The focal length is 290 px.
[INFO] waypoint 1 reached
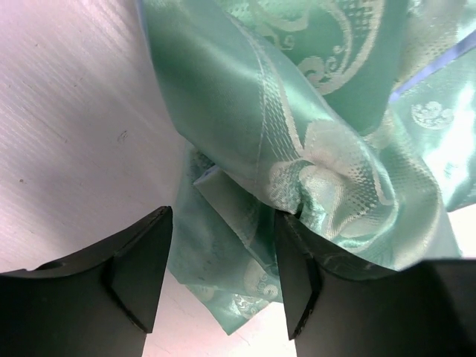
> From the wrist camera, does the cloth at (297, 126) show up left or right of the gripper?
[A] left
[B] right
B
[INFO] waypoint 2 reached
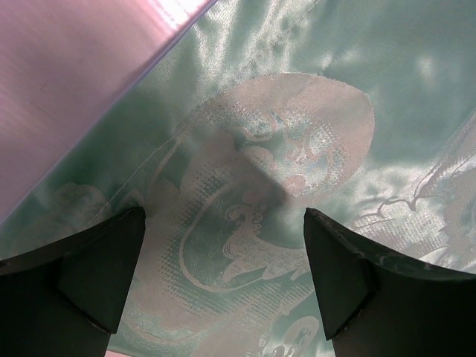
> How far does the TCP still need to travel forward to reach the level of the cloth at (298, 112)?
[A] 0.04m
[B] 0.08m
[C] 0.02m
A
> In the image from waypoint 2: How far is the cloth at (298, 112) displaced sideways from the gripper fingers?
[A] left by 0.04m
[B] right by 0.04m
B
